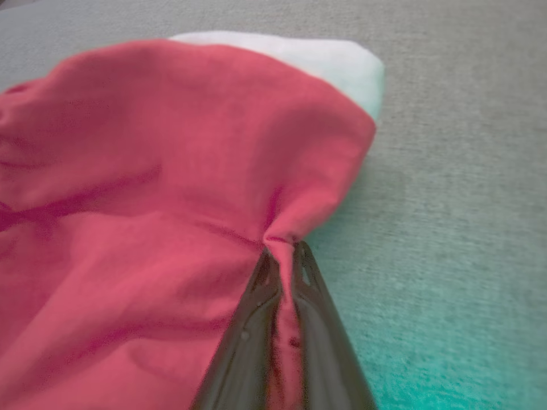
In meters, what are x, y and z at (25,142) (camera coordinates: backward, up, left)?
(-0.089, 0.019, 0.077)

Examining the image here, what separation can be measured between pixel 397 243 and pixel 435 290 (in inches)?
0.75

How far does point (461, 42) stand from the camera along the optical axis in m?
0.134

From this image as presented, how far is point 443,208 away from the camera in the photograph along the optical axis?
9.8 cm

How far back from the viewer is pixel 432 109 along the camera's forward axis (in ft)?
0.387

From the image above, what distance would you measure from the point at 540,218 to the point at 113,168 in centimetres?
14.8

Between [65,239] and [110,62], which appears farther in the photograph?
[65,239]

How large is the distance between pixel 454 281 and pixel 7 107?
0.489 ft

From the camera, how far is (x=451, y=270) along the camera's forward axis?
89 millimetres

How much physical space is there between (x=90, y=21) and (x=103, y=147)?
0.205m

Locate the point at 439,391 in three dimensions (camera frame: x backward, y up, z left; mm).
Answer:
(-76, -55, -49)

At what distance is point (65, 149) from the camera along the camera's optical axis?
9.4cm

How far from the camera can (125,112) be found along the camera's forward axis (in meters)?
0.095

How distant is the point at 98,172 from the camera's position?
0.099 metres

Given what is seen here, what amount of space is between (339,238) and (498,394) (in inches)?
2.58

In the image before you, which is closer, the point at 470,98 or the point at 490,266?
the point at 490,266

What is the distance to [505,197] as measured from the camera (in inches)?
3.75

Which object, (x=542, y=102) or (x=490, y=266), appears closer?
(x=490, y=266)

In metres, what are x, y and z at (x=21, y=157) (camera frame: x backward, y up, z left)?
(-0.090, 0.015, 0.080)

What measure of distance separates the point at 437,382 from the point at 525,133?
0.323 ft

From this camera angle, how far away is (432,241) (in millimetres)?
94
